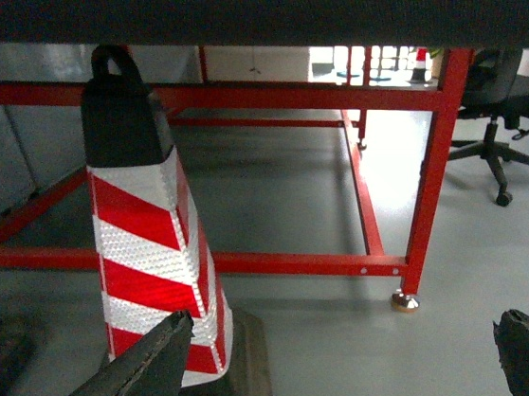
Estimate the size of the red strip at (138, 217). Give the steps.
True size ≈ 12.5 cm
Edge pixels: (93, 195), (174, 234)
Apparent size = √((174 - 93)² + (234 - 195)²) = 90 px
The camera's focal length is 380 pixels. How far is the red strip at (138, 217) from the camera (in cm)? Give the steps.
Depth = focal length · true size / apparent size = 380 · 12.5 / 90 = 52.8 cm
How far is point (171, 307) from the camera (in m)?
0.630
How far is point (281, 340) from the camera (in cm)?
93.4
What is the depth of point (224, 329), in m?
0.761
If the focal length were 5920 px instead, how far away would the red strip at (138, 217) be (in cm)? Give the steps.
Depth = focal length · true size / apparent size = 5920 · 12.5 / 90 = 822.2 cm
